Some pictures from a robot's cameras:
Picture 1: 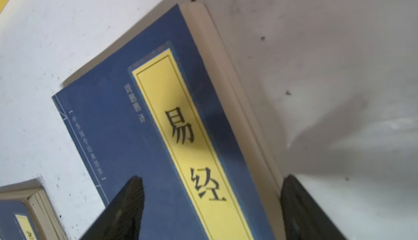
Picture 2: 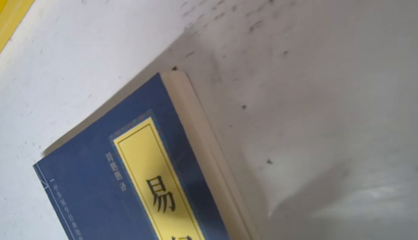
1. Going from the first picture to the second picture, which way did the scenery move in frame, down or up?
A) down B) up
A
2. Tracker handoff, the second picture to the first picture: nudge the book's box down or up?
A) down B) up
B
